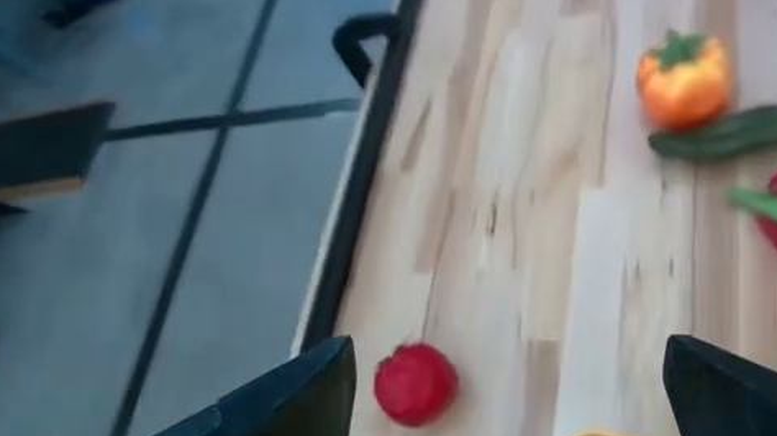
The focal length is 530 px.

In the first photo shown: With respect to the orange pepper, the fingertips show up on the left side of the frame.
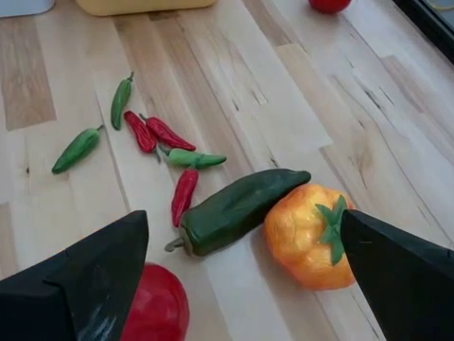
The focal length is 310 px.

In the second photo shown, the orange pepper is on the right.
